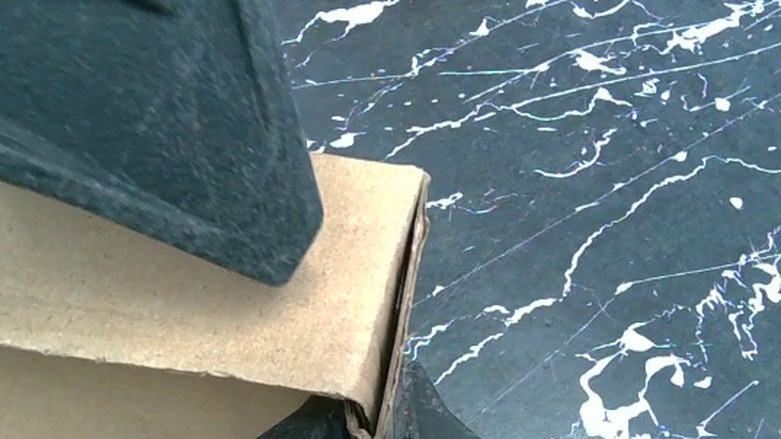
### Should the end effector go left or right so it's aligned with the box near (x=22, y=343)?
Relative to the end effector, the box falls on the left.

